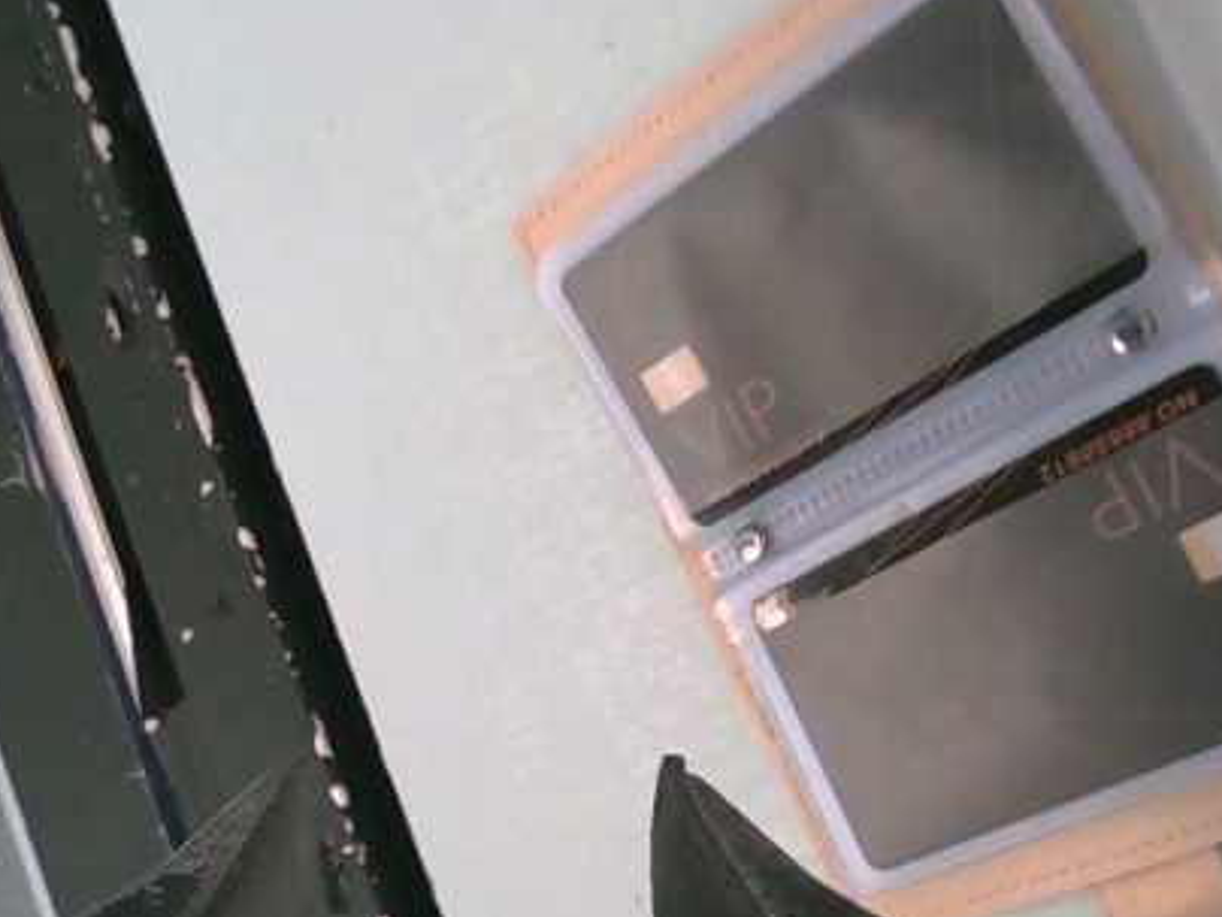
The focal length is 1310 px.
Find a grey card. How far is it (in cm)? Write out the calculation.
Pixel: (896, 231)
Opposite edges: (611, 380), (1066, 116)
Span in the image = √((1066 − 611)² + (380 − 116)²) = 526 px
True span ≈ 8.5 cm
Depth = focal length × true span / span in the image = 1310 × 8.5 / 526 = 21.2 cm
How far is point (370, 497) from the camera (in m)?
0.300
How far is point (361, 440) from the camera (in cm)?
29.9
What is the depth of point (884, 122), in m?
0.207
